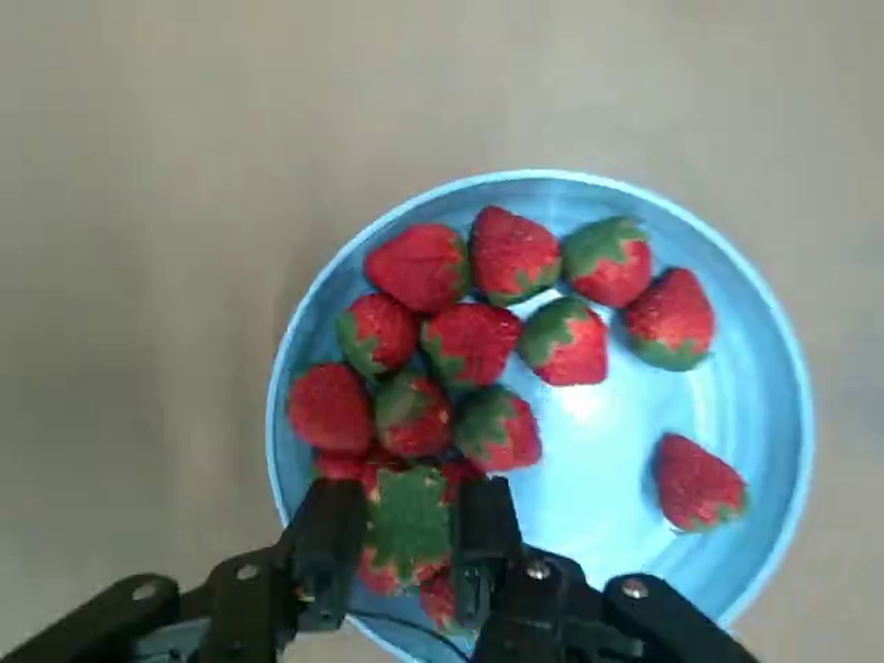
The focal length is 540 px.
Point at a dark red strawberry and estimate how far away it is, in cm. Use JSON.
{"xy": [421, 268], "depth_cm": 18.4}
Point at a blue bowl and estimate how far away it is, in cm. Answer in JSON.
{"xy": [584, 504], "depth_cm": 21.7}
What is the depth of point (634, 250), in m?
0.178
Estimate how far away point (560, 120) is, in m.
0.203
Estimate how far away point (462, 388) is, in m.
0.196
